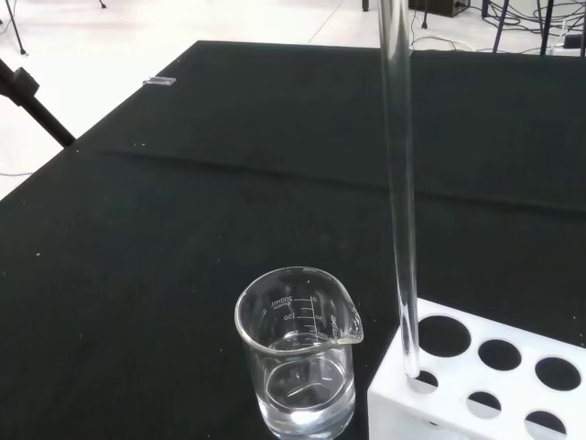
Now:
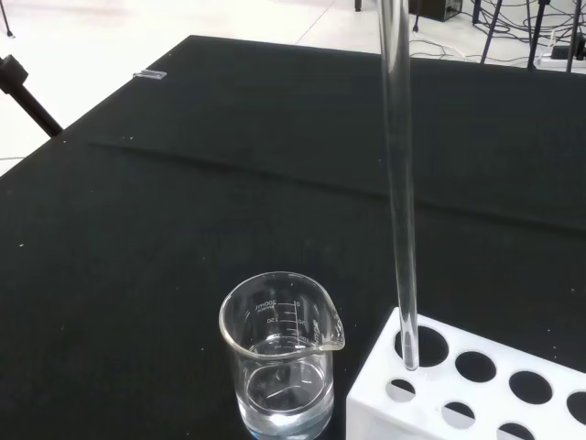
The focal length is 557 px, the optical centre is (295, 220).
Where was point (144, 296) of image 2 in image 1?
[160, 299]
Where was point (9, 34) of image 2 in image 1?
[22, 52]
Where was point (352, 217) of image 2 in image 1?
[367, 212]
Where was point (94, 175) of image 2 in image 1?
[108, 182]
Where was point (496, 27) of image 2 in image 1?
[506, 19]
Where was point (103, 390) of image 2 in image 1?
[123, 395]
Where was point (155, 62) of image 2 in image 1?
[164, 69]
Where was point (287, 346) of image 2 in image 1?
[305, 343]
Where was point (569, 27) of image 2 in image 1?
[580, 16]
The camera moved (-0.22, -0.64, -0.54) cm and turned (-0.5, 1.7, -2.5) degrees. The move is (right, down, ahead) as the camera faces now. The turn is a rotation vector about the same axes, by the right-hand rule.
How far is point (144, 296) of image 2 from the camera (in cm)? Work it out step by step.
Same point in image 1: (160, 299)
Lens distortion: small
Corrected for the turn = (160, 299) rotated by (0.5, -1.7, 2.5) degrees = (139, 288)
Disparity in y = 288 − 296 = -8 px, too small to triangulate
Estimated depth ≈ 47.6 cm
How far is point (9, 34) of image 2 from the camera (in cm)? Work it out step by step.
Same point in image 1: (22, 52)
Lens distortion: small
Corrected for the turn = (22, 52) rotated by (0.5, -1.7, 2.5) degrees = (8, 32)
Disparity in y = 32 − 34 = -2 px, too small to triangulate
Estimated depth ≈ 295.3 cm
